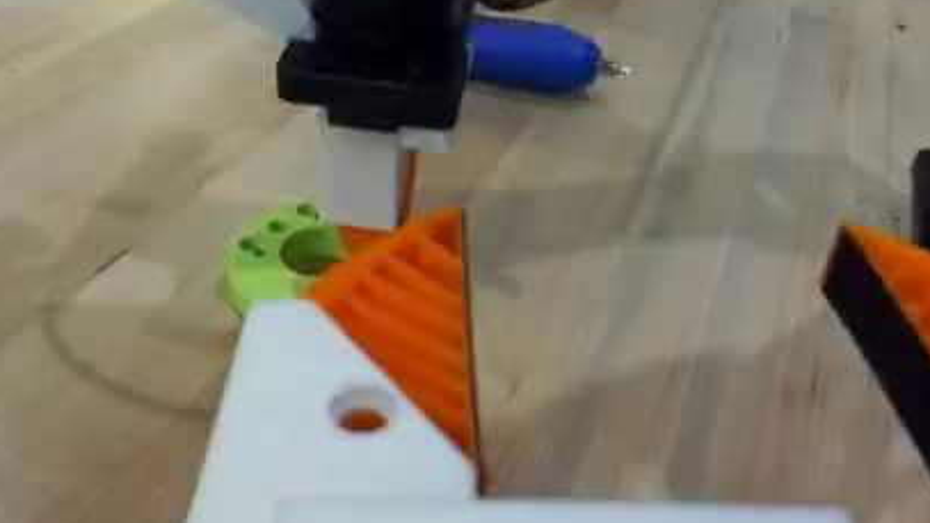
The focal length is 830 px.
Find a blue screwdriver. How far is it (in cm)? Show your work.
Pixel: (535, 58)
Opposite edges: (544, 91), (552, 23)
Size in pixels = sqrt((552 - 544)**2 + (91 - 23)**2) = 68 px
Actual size ~ 4.7 cm
Distance = focal length * actual size / size in pixels = 830 * 4.7 / 68 = 57.4 cm
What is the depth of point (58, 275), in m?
0.404
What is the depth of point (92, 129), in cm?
50.8
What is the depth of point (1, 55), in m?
0.573
